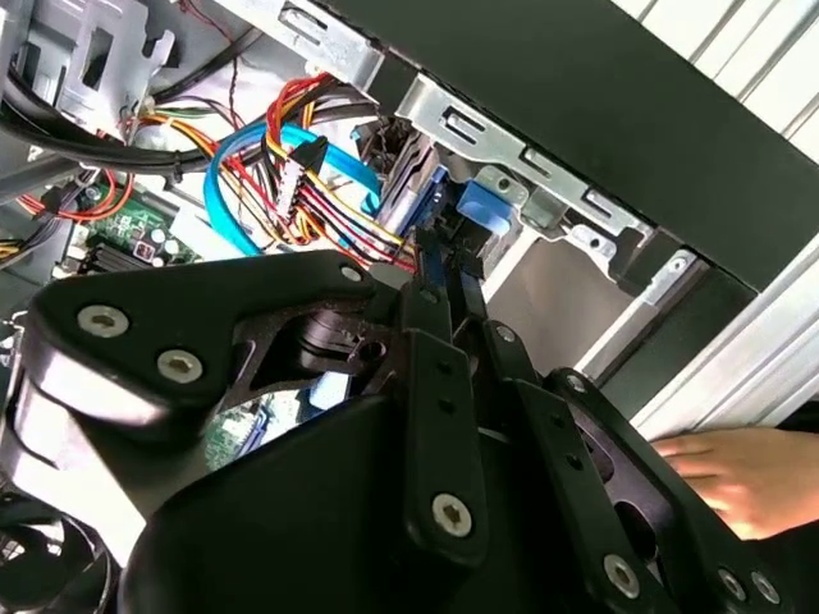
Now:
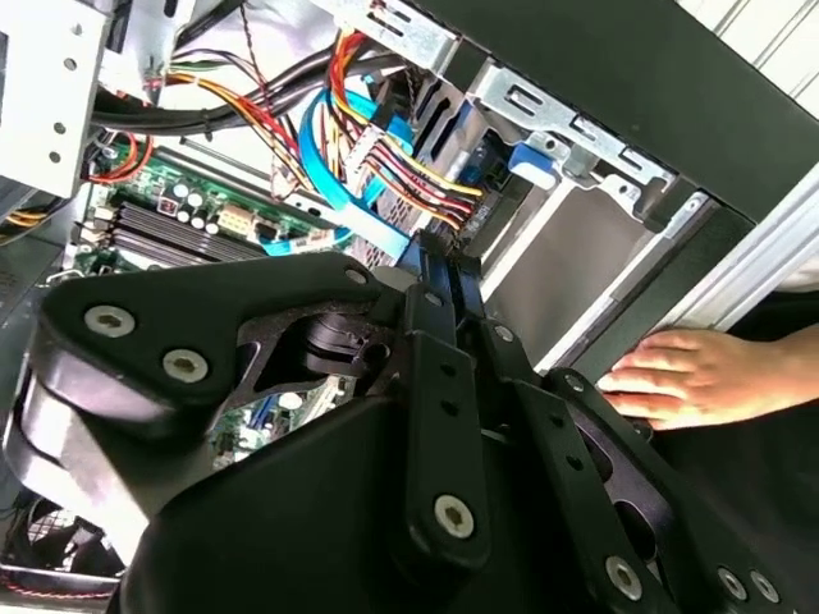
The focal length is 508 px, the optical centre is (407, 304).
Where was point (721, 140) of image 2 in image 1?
[703, 185]
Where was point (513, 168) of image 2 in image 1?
[462, 209]
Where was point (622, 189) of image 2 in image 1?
[594, 244]
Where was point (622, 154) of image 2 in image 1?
[585, 196]
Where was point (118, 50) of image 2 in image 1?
[94, 86]
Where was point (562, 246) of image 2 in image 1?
[548, 318]
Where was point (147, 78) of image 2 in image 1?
[122, 116]
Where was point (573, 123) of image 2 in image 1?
[524, 155]
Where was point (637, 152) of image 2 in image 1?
[603, 195]
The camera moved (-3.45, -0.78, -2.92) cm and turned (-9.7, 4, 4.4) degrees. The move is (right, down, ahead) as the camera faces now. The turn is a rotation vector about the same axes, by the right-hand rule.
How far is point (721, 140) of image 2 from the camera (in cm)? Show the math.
Match in image 1: (703, 185)
Lens distortion: small
Corrected for the turn = (703, 185) rotated by (9.7, -4, -4.4) degrees = (660, 74)
Shift in y = 74 - 140 = -66 px
Pixels from centre = 74 - 304 = -230 px
Depth = (focal length × move down - pixels from centre × move ahead) / shift = (508 × (-0.78) - (-230) × (-2.92)) / (-66) = (-396.24 - 671.6) / (-66) = -1067.84 / (-66) = 16.2 cm
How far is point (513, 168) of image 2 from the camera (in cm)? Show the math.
Match in image 1: (462, 209)
Lens distortion: small
Corrected for the turn = (462, 209) rotated by (9.7, -4, -4.4) degrees = (417, 114)
Shift in x = 417 - 513 = -96 px
Pixels from centre = 417 - 407 = 10 px
Depth = (focal length × move right - pixels from centre × move ahead) / shift = (508 × (-3.45) - 10 × (-2.92)) / (-96) = (-1752.6 - (-29.2)) / (-96) = -1723.4 / (-96) = 18.0 cm
